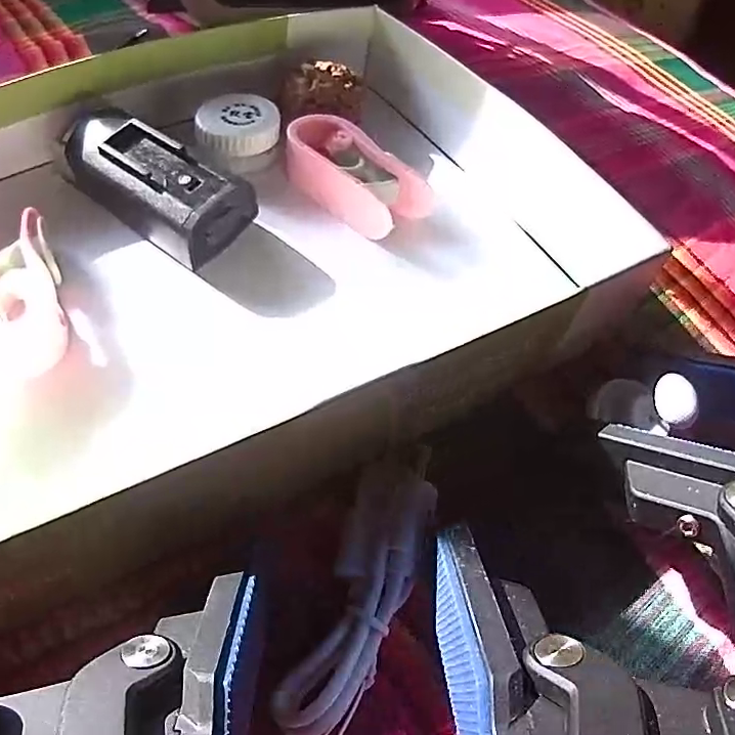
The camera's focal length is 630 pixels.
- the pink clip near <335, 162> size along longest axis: 5 centimetres
